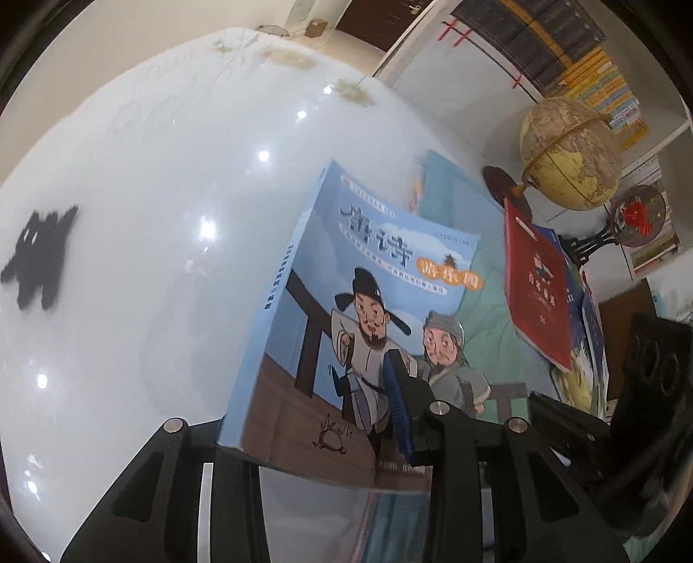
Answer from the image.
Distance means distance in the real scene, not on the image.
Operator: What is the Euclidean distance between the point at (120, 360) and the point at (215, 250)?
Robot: About 0.085 m.
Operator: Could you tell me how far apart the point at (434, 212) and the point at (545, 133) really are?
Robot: About 0.227 m.
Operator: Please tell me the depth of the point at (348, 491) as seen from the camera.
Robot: About 0.122 m.
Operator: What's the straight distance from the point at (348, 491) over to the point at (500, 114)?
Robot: About 0.554 m.
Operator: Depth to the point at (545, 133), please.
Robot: About 0.233 m.
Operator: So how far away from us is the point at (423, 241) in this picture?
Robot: About 0.177 m.
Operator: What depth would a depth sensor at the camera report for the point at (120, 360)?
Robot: About 0.098 m.
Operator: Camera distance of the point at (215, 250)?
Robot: About 0.143 m.
